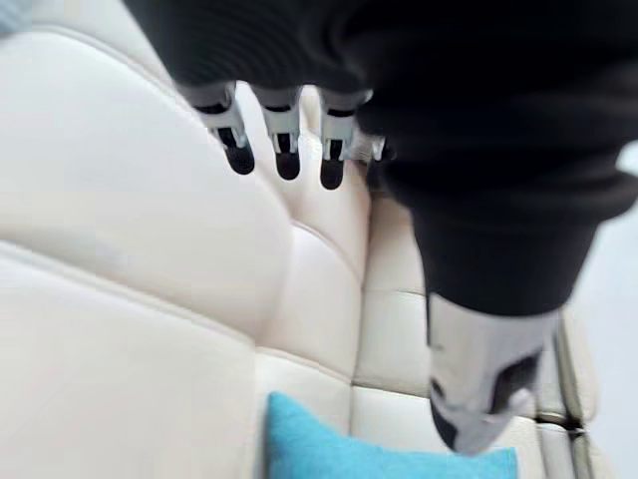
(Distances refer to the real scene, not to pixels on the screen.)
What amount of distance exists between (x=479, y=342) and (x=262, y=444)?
35.8 cm

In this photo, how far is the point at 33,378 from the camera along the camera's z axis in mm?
179

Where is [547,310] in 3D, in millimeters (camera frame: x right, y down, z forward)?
(41, 11, 55)

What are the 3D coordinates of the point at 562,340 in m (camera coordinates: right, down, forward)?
(0.470, 0.181, 0.594)

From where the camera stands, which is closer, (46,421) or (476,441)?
(476,441)

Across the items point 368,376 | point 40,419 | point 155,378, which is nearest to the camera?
point 40,419

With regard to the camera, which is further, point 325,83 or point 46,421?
point 46,421

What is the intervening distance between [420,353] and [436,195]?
0.598m

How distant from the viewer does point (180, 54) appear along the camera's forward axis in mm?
62

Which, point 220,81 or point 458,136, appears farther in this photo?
point 220,81

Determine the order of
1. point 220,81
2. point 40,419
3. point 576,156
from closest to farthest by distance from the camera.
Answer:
point 576,156 < point 220,81 < point 40,419

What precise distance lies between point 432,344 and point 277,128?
132 mm

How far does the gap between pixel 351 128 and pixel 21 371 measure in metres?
0.233

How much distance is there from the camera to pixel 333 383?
51.5 centimetres

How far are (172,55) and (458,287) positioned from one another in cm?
7.7

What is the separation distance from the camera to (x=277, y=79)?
62 millimetres

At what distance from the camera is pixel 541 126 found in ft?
0.127

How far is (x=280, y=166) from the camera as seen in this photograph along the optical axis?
0.670 feet

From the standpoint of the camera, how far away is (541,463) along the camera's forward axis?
1.701ft

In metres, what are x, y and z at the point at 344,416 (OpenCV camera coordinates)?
(0.032, 0.292, 0.526)

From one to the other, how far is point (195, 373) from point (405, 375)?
1.362ft

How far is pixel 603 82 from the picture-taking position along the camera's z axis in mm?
34

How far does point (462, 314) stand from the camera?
65 mm
